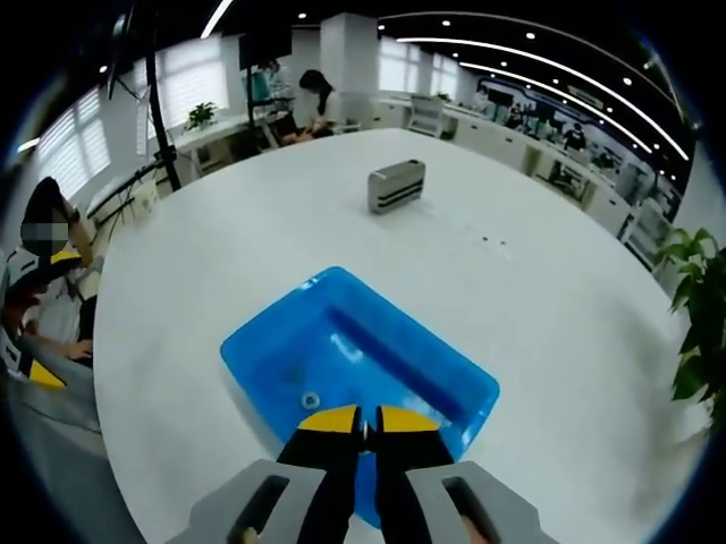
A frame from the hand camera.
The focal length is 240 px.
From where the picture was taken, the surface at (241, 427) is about 15.6 cm away.
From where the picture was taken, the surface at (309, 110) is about 169.0 cm away.
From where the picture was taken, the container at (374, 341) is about 21.1 cm away.
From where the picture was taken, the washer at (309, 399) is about 17.9 cm away.
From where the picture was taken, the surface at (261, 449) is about 14.7 cm away.
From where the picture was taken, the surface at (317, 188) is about 42.5 cm away.
